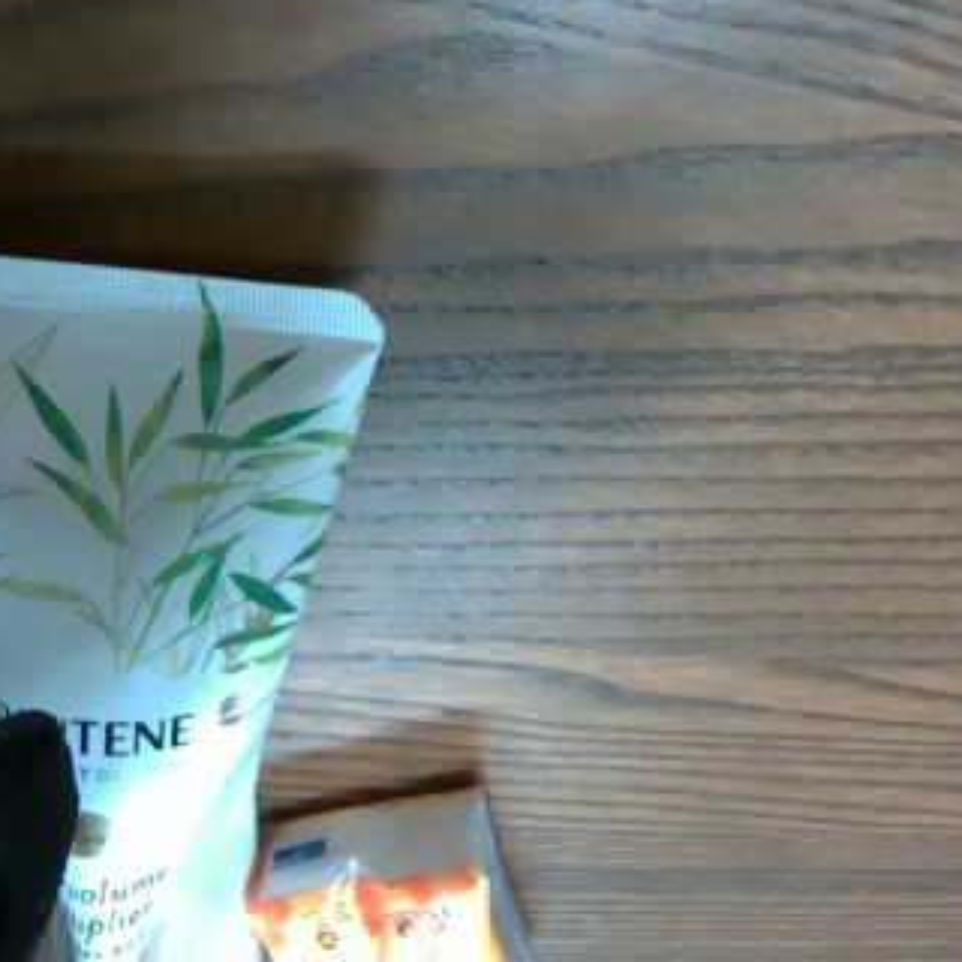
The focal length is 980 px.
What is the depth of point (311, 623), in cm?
19.6
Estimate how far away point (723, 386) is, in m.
0.183
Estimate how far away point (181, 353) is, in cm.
14.2
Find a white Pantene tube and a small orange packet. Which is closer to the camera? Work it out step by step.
White Pantene tube: at (118, 407), depth ≈ 14.1 cm
Small orange packet: at (377, 888), depth ≈ 20.3 cm
Compare the depths: 14.1 < 20.3
Closer: white Pantene tube
